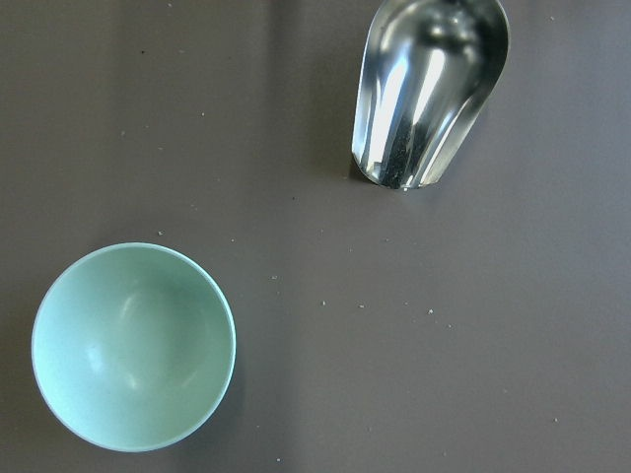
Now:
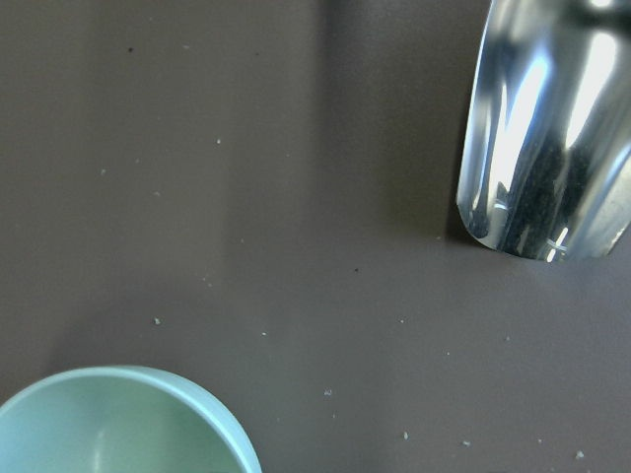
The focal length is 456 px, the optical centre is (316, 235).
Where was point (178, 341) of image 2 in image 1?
[175, 246]
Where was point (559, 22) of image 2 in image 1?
[412, 44]
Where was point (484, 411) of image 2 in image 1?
[372, 286]
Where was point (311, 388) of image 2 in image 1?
[263, 275]
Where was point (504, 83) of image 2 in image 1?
[378, 81]
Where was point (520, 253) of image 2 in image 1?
[392, 186]
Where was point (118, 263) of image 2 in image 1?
[133, 195]
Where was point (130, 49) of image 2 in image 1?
[142, 52]
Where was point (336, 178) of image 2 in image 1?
[280, 139]
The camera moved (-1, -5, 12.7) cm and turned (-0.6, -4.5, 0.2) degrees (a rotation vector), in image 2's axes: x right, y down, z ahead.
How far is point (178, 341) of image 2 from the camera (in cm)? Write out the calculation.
Same point in image 1: (175, 246)
Lens distortion: small
Without the rotation = (175, 246) rotated by (0.6, 4.5, -0.2) degrees = (213, 241)
Disparity in y = 241 - 341 = -100 px
Pixels from centre = 241 - 235 = 6 px
Depth = (focal length * move down - pixels from centre * move ahead) / disparity = (456 * (-5) - 6 * 12.7) / (-100) = (-2280 - 76.2) / (-100) = -2356.2 / (-100) = 23.6 cm
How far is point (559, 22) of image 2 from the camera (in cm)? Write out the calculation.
Same point in image 1: (412, 44)
Lens distortion: small
Without the rotation = (412, 44) rotated by (0.6, 4.5, -0.2) degrees = (450, 34)
Disparity in x = 450 - 559 = -109 px
Pixels from centre = 450 - 316 = 134 px
Depth = (focal length * move right - pixels from centre * move ahead) / disparity = (456 * (-1) - 134 * 12.7) / (-109) = (-456 - 1701.8) / (-109) = -2157.8 / (-109) = 19.8 cm
